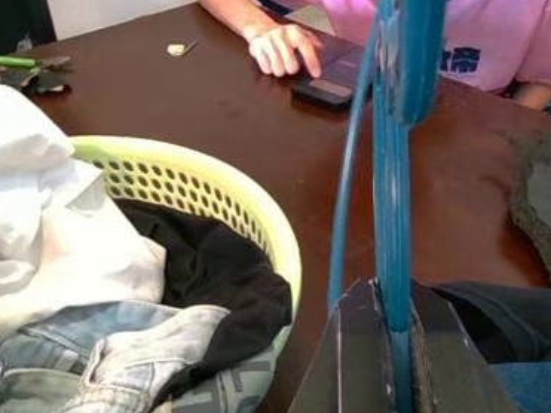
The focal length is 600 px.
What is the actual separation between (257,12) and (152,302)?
57.6cm

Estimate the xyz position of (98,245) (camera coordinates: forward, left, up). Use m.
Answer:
(0.428, 0.121, -0.027)

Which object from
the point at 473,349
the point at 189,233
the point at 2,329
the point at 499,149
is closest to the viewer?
the point at 473,349

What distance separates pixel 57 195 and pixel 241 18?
1.700 ft

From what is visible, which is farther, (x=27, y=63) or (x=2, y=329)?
(x=27, y=63)

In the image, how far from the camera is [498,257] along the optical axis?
521mm

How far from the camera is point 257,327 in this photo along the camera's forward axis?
315 millimetres

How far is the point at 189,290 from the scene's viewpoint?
43.4 centimetres

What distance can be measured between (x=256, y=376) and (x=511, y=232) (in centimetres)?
34.0

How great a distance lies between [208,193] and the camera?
46.5 centimetres

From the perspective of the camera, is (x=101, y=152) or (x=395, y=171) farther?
(x=101, y=152)

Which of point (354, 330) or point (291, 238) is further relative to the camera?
point (291, 238)

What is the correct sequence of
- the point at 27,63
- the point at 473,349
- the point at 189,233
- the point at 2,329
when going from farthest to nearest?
the point at 27,63 > the point at 189,233 > the point at 2,329 > the point at 473,349

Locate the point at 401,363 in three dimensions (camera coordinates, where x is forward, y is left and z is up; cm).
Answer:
(8.5, -1.8, -2.3)

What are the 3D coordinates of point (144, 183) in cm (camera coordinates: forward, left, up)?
(49.3, 10.3, 1.9)

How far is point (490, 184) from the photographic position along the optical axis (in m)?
0.61

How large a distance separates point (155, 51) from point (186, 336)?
0.60m

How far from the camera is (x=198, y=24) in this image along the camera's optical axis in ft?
3.04

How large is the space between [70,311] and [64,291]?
0.061 feet

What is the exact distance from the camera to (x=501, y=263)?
514mm

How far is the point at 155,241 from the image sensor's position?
468 mm

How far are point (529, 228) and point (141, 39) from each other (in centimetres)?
60.9

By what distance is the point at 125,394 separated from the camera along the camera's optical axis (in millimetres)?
289
